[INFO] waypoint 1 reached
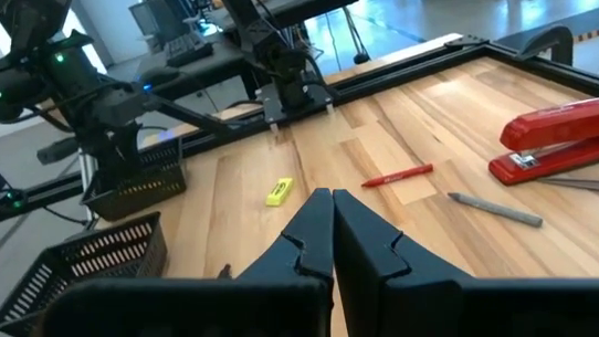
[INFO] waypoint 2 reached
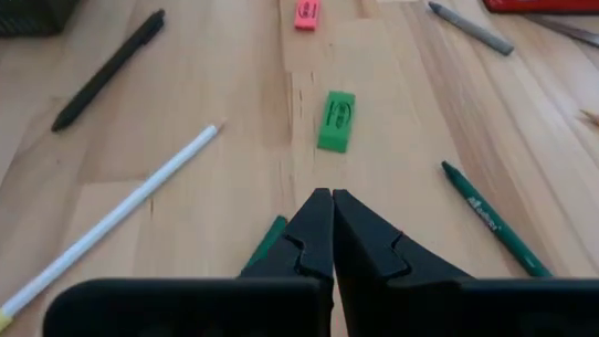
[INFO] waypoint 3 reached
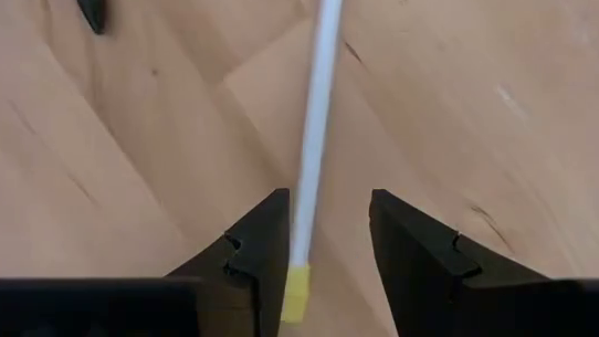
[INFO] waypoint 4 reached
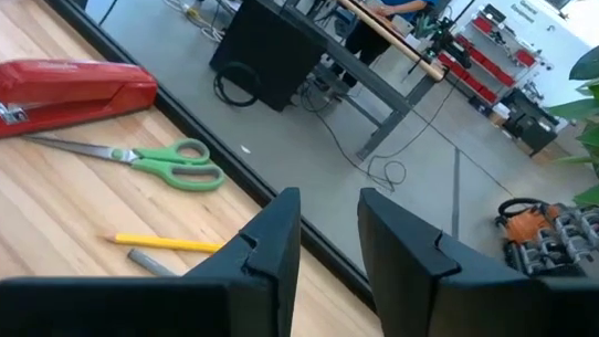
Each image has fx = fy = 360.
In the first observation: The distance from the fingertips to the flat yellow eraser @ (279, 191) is 376 mm.
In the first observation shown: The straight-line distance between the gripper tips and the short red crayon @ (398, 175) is 342 mm.
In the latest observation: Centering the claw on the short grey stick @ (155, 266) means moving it 132 mm to the left and 149 mm down.
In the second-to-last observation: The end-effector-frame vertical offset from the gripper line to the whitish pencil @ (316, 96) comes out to 25 mm up.
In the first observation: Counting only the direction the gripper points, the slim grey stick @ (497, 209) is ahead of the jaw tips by 201 mm.
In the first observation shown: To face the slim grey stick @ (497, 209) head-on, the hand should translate 179 mm to the right and 126 mm down.
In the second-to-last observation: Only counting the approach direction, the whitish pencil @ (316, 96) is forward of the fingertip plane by 31 mm.
